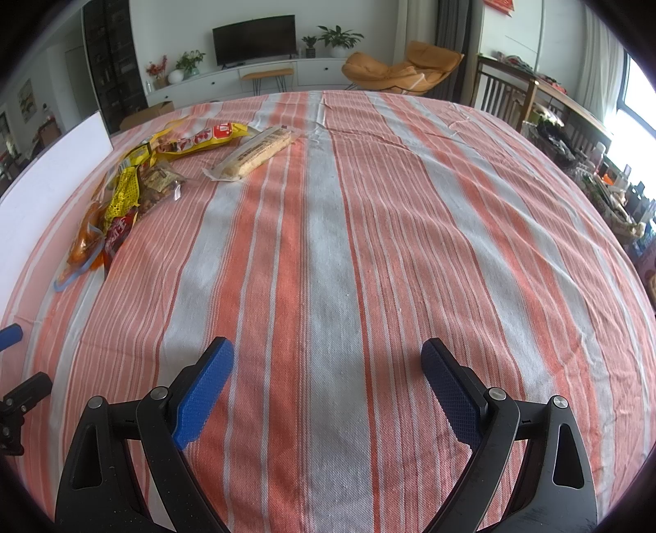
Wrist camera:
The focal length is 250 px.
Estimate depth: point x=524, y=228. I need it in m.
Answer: That's 0.158 m.
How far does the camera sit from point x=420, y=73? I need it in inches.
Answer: Estimated at 43.7 in.
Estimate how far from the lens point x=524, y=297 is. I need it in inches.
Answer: It's roughly 4.7 in from the lens.
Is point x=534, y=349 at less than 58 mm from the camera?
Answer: No.
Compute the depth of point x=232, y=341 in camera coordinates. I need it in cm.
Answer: Roughly 11.3 cm from the viewpoint.
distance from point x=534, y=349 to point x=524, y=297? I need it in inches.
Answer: Roughly 1.4 in in a straight line.
